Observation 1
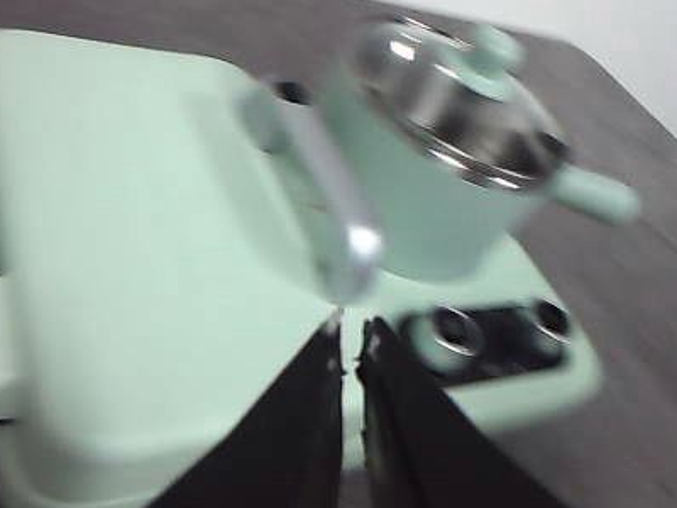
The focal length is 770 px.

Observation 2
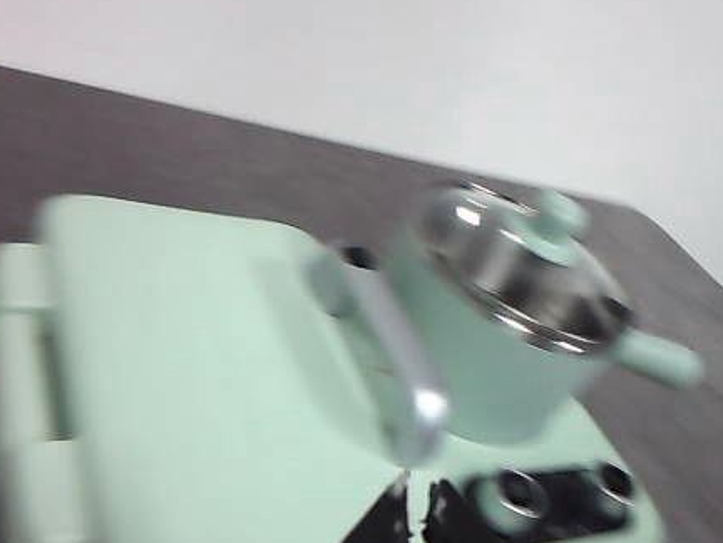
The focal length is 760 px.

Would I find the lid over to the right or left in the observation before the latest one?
Right.
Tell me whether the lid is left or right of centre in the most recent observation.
Right.
